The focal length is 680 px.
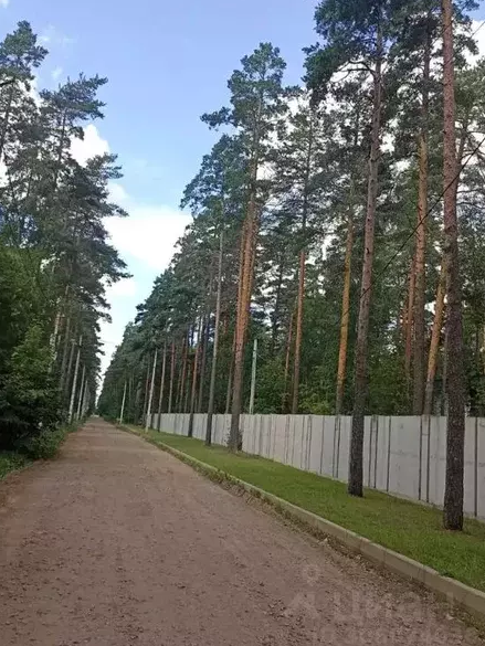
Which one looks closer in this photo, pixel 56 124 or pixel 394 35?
pixel 394 35

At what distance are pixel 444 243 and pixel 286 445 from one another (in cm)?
1727

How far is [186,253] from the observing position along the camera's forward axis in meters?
56.0

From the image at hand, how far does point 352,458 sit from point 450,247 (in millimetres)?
6498

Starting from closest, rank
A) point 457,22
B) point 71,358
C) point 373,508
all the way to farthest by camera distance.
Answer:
point 373,508
point 457,22
point 71,358

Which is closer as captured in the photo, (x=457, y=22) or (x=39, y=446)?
(x=457, y=22)

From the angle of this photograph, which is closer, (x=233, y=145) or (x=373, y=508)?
(x=373, y=508)

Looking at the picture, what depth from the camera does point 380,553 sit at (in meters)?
9.36

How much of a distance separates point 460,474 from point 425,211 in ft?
42.6

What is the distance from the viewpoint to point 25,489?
47.9ft

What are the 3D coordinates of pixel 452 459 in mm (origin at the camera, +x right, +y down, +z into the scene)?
(3871, 2523, 12744)

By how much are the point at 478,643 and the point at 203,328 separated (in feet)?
161

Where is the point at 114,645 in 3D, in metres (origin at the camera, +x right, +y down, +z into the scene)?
(-0.95, 2.38, 5.06)

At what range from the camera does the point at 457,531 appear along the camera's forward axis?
12.1 metres

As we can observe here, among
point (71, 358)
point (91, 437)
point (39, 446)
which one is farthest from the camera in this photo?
point (71, 358)

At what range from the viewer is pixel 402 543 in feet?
32.5

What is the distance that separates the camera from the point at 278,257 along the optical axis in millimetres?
46548

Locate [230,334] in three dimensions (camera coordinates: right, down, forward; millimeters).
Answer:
(-1059, 939, 58509)

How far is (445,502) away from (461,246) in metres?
19.5

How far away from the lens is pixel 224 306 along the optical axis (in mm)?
48317

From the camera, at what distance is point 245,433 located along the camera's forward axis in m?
37.0

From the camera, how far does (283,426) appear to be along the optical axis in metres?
29.9

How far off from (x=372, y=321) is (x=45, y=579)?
34.6 metres
